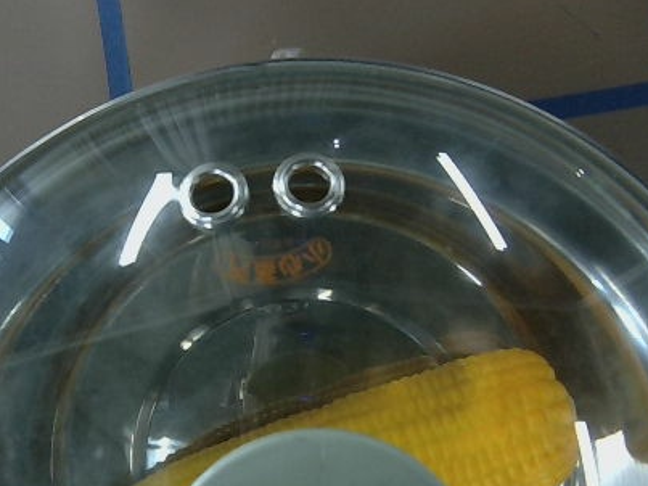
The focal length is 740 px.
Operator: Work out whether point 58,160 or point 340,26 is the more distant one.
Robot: point 340,26
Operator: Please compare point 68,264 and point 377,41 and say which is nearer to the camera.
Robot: point 68,264
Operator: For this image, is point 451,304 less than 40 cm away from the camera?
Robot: yep
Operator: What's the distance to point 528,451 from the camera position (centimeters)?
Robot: 22.9 cm
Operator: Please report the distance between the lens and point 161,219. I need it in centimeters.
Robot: 22.4 cm
